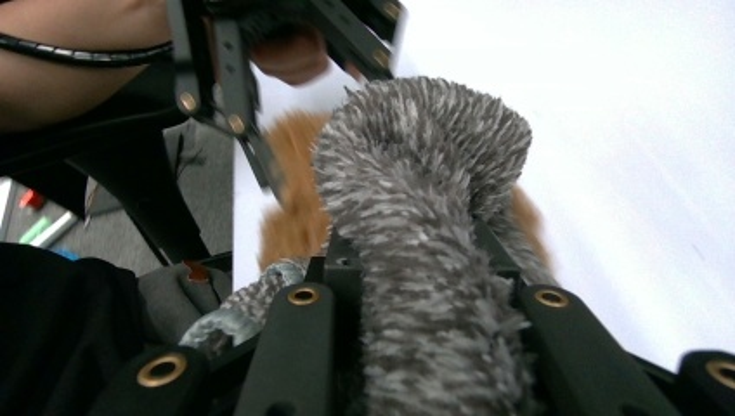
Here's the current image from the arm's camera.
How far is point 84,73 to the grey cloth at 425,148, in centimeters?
That's roughly 31.9cm.
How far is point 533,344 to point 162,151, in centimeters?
That's roughly 43.7cm.
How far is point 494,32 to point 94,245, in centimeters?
That's roughly 135.7cm.
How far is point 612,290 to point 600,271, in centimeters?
That's roughly 1.2cm.
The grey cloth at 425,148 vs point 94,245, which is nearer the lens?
The grey cloth at 425,148, it seems.
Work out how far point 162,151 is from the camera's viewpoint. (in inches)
Close to 16.2in.
